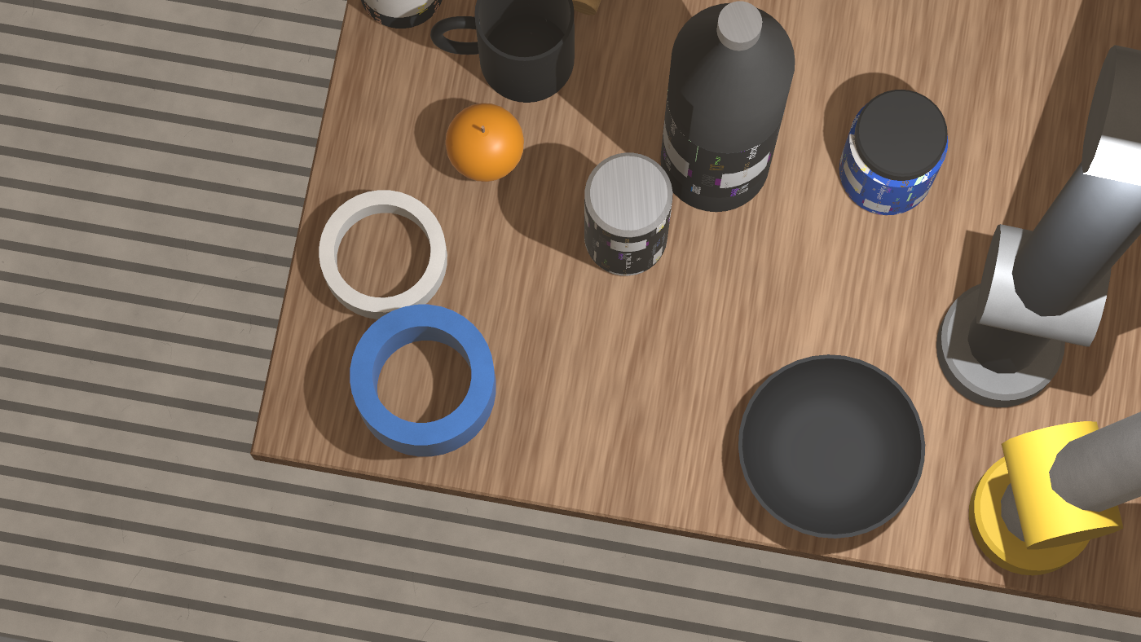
Of the surface at (781,78) and the mug at (517,38), is the latter farther from the camera?

Yep.

Quick check: how far is the mug at (517,38) from the bowl at (831,446) in centimeters? Tell me briefly.

The distance of the mug at (517,38) from the bowl at (831,446) is about 42 cm.

What distance separates the bowl at (831,446) from the camera in centimeters? Tell me briefly.

Along the camera's viewing axis, the bowl at (831,446) is 191 cm out.

